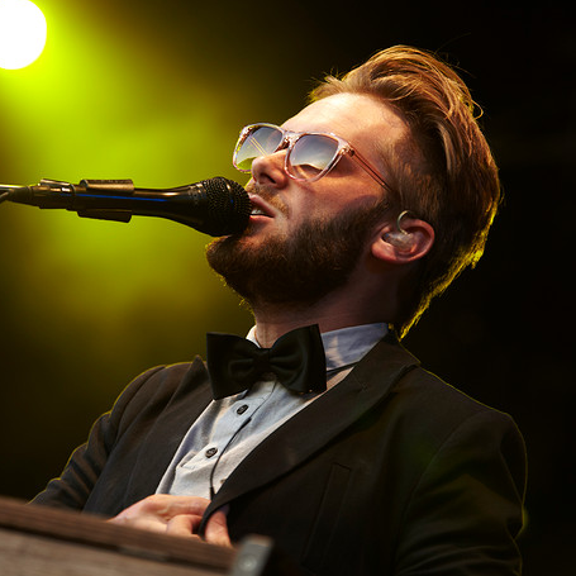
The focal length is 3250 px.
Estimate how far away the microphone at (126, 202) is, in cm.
281.6
